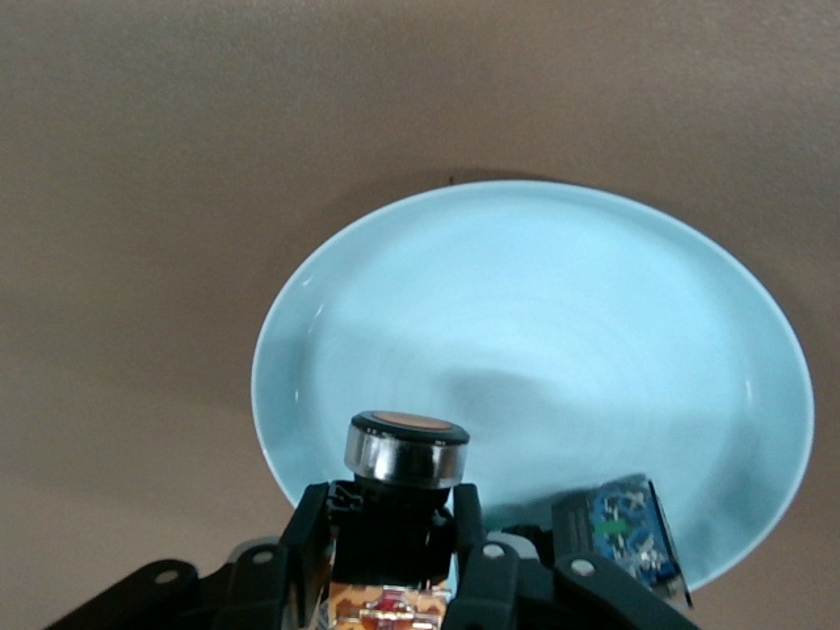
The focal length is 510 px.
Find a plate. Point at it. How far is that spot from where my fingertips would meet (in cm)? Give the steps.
Where the fingertips would meet: pixel (392, 513), depth ≈ 16.4 cm
Plate: pixel (561, 320), depth ≈ 16.3 cm
Forward = object depth - fingertip depth = 16.3 - 16.4 = -0.1 cm
Right of the fingertips ≈ 5.4 cm
Down from the fingertips ≈ -6.2 cm
Straight-line distance = √(forward² + right² + down²) = √((-0.1)² + 5.4² + (-6.2)²) = 8.2 cm
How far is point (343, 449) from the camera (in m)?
0.204
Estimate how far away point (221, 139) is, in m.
0.158
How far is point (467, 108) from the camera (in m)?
0.141
